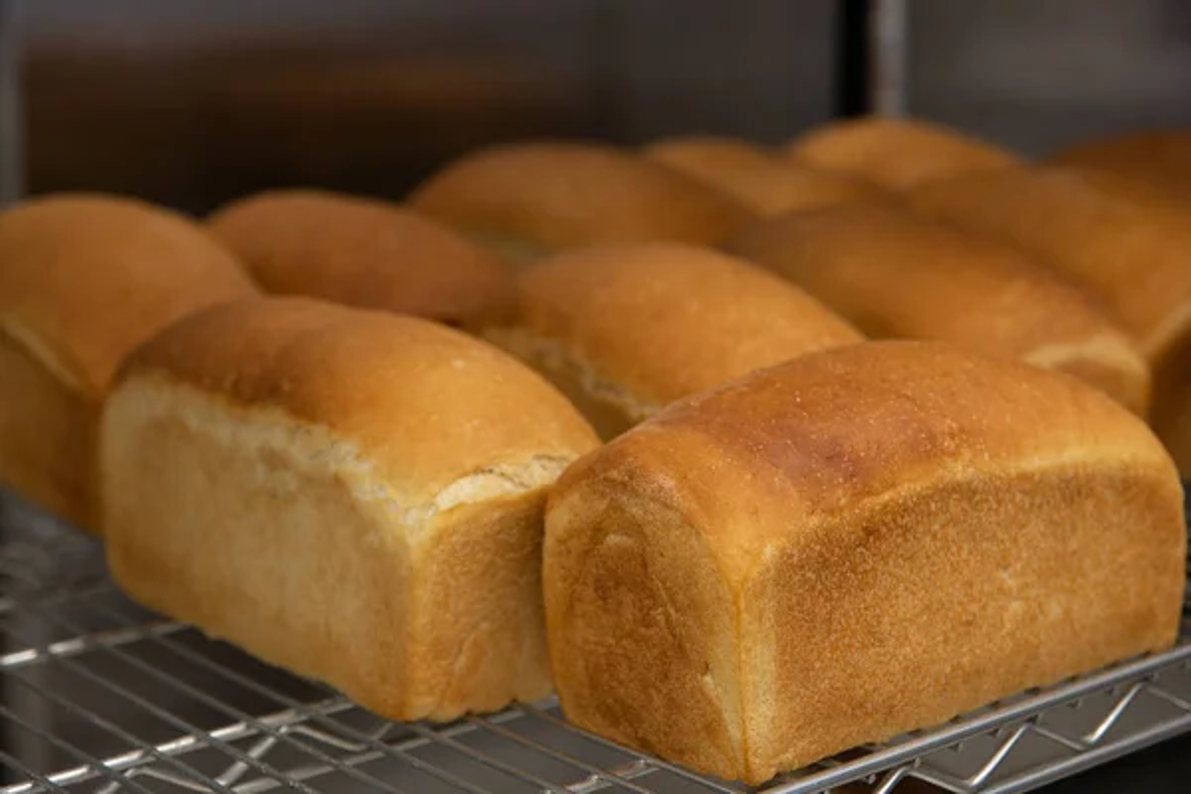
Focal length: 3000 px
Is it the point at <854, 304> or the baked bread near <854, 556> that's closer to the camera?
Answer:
baked bread near <854, 556>
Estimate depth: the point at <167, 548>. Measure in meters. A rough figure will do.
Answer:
1.2
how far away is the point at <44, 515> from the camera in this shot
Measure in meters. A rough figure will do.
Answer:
1.4
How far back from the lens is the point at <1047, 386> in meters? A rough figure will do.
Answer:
1.2
